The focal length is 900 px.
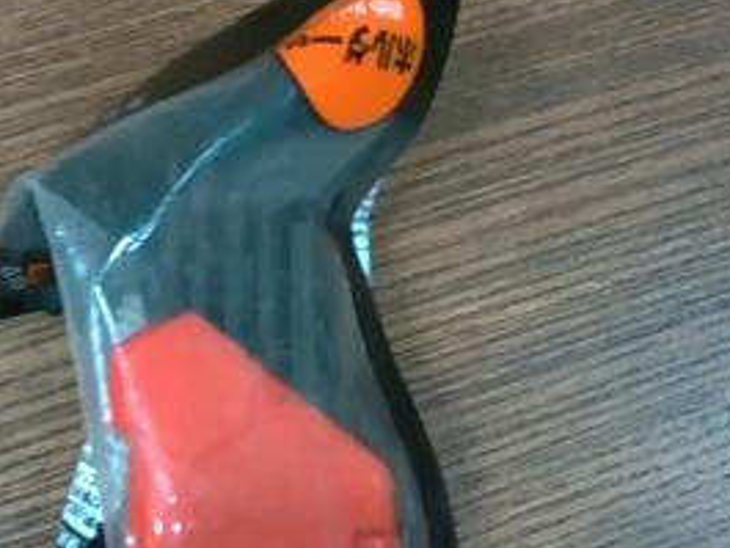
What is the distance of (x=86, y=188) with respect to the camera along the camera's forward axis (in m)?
0.095

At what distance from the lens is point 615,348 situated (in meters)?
0.137

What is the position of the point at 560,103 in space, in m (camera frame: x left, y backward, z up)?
(-0.030, -0.146, 0.027)

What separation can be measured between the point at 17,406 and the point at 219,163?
4.9cm

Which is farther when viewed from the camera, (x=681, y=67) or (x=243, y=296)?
(x=681, y=67)

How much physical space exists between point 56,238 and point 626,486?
3.44 inches

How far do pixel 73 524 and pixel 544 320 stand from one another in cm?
7.3

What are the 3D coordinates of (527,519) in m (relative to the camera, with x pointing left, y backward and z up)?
(-0.022, -0.129, -0.034)

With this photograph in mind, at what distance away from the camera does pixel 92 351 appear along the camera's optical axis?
0.302 ft

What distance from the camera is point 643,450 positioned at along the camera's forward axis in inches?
5.29

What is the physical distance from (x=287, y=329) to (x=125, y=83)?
0.058 m

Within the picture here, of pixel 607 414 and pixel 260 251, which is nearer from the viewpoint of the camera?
pixel 260 251

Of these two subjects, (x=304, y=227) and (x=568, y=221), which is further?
(x=568, y=221)

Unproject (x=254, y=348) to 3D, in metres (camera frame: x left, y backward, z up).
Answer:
(0.012, -0.096, -0.008)

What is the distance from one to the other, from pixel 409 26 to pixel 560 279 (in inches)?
1.98

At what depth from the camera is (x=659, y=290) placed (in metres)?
0.141

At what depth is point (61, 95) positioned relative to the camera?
132mm

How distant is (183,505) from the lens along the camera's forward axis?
0.088m

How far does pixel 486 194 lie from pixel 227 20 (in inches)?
1.91

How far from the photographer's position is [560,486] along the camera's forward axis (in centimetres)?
13.1

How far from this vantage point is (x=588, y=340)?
0.450ft
